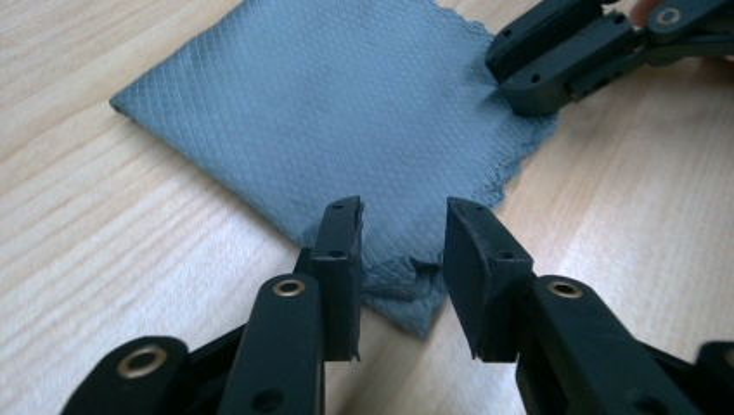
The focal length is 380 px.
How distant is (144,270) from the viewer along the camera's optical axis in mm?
105

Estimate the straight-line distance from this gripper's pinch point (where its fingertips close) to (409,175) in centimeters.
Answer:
1.6

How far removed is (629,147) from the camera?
14.5 cm

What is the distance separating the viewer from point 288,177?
0.351ft

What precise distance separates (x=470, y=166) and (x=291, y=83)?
0.214ft

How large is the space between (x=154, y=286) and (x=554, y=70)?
138 millimetres

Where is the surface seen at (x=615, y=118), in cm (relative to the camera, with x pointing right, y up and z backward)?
(10.2, 3.6, -15.2)

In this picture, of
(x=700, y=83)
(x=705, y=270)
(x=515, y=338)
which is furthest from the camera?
(x=700, y=83)

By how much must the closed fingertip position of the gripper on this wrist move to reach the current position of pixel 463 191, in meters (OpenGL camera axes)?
(0.019, 0.011, -0.001)

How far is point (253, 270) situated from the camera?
0.353ft

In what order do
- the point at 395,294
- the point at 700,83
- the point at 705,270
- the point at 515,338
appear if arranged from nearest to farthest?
1. the point at 515,338
2. the point at 395,294
3. the point at 705,270
4. the point at 700,83

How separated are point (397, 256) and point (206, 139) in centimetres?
6.8

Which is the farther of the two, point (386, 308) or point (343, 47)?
point (343, 47)

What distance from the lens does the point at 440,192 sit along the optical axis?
0.112 meters

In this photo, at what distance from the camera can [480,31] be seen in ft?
0.527

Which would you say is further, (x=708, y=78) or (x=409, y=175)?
(x=708, y=78)

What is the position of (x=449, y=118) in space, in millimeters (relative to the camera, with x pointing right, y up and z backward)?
(29, 31, -130)

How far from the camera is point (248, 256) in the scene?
0.110 meters

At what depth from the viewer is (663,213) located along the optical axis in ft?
0.429

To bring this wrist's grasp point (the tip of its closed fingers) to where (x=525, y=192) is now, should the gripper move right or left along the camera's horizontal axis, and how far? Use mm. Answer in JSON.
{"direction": "right", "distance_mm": 44}

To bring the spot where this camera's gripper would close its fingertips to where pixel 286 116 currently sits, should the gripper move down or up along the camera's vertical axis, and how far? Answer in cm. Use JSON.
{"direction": "up", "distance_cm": 3.5}

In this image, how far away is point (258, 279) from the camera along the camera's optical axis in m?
0.107

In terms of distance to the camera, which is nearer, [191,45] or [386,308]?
[386,308]

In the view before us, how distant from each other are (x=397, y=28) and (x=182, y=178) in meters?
0.101

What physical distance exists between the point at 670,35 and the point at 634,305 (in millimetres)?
79

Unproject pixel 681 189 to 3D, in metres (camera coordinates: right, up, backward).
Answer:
(0.117, 0.007, -0.138)
